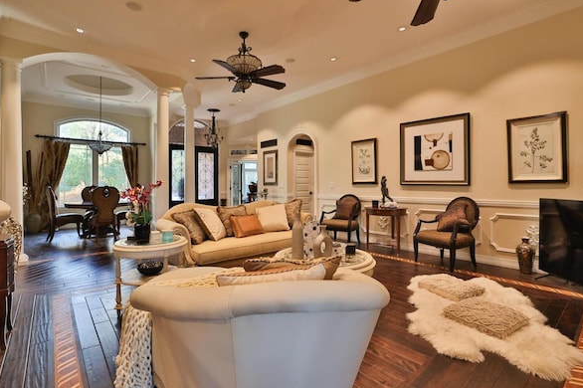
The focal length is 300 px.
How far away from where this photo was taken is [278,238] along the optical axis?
3.86 metres

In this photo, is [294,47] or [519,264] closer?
[519,264]

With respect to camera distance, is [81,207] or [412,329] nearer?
[412,329]

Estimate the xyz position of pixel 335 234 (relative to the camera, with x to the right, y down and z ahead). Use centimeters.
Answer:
(84, 76, 583)

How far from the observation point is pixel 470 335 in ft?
7.48

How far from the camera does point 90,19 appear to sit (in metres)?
3.78

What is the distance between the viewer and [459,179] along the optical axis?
4.51m

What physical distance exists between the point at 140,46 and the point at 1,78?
1.85 m

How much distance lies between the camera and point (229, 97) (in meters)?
7.32

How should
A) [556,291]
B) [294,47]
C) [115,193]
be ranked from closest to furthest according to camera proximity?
[556,291], [294,47], [115,193]

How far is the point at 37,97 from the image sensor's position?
7.28 metres

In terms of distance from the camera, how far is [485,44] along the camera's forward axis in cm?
421

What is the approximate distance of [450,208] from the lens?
4440 millimetres

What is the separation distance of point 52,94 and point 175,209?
617 cm

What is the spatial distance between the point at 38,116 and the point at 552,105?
33.4ft

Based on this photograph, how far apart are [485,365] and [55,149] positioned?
9.31 m

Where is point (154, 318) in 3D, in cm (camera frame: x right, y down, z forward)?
(-54, 49, 120)

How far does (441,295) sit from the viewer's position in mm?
3063

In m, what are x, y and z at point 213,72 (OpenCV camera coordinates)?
(-1.47, -2.29, 5.62)

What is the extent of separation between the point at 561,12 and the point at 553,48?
1.31ft

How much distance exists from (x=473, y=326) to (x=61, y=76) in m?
8.06

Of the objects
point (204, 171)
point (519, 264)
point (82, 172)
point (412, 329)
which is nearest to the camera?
point (412, 329)

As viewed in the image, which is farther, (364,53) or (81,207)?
(81,207)
